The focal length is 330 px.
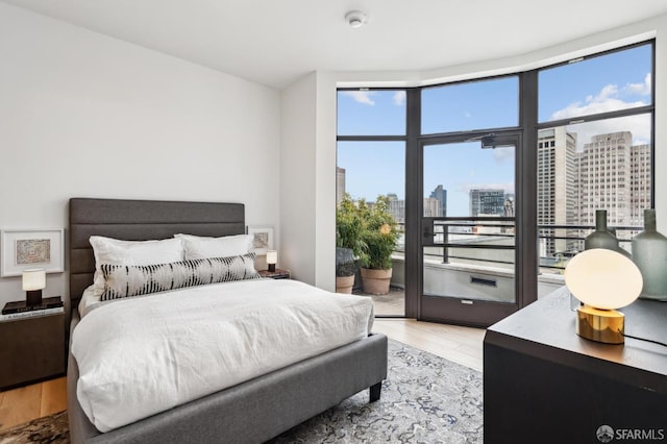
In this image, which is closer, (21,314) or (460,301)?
(21,314)

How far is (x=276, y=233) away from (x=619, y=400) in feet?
12.5

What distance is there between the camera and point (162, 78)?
3.33m

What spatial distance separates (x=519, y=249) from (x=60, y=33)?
184 inches

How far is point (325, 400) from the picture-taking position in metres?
1.82

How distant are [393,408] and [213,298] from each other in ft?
4.34

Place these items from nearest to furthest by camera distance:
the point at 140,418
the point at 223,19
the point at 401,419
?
the point at 140,418 < the point at 401,419 < the point at 223,19

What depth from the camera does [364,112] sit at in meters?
3.97

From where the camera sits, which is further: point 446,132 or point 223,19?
point 446,132

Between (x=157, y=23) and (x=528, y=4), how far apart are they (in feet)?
9.80

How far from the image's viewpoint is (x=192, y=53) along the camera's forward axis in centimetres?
335

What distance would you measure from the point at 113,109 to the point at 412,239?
330 cm

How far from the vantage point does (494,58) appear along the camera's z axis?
343 centimetres

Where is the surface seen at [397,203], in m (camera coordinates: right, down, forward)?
(0.76, -0.22, 3.96)

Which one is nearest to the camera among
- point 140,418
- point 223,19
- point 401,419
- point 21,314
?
point 140,418

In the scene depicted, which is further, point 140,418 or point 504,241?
point 504,241

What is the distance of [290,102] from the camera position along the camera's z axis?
162 inches

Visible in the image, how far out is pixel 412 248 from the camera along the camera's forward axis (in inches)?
153

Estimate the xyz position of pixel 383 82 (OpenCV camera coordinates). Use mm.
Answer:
(563, -1582, 3787)

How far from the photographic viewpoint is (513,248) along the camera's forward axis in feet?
11.6

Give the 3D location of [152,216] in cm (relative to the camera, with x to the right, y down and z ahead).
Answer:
(-172, -5, 317)

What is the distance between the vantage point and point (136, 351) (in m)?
1.35

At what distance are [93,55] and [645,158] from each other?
486 centimetres
